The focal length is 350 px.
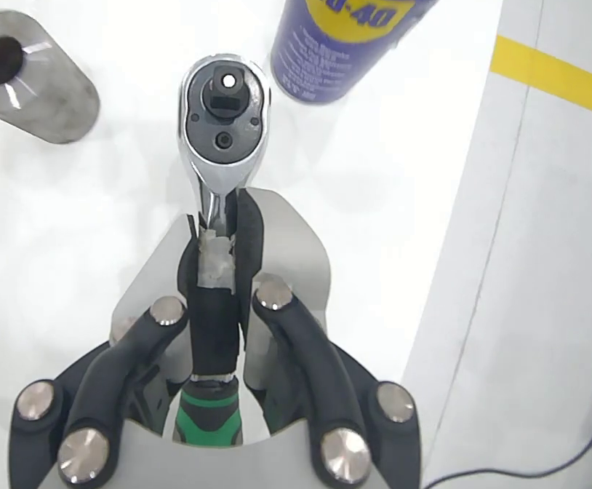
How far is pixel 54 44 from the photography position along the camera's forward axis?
10.8cm

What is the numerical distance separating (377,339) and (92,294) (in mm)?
144

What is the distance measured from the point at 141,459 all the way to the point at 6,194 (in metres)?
0.160

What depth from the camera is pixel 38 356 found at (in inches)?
6.26

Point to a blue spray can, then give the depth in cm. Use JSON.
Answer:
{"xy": [352, 12], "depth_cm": 9.8}

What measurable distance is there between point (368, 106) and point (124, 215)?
0.446 feet

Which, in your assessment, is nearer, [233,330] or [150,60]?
[233,330]

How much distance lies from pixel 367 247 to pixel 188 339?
0.394 ft

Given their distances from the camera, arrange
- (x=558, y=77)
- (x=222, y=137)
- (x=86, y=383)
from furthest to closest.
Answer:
1. (x=558, y=77)
2. (x=222, y=137)
3. (x=86, y=383)

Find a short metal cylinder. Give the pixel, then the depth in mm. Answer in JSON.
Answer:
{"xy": [22, 77], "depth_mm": 102}

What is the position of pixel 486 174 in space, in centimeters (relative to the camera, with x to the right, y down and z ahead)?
(46.8, -16.7, 93.9)

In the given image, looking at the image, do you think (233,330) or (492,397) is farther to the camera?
(492,397)

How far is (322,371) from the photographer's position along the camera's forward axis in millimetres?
75

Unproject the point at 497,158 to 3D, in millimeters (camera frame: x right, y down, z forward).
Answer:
(500, -208, 943)

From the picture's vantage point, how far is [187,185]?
0.168 metres

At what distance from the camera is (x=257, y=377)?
9.4cm

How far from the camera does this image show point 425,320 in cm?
92.3

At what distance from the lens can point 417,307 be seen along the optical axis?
0.194 meters

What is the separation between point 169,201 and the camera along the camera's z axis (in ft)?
0.545
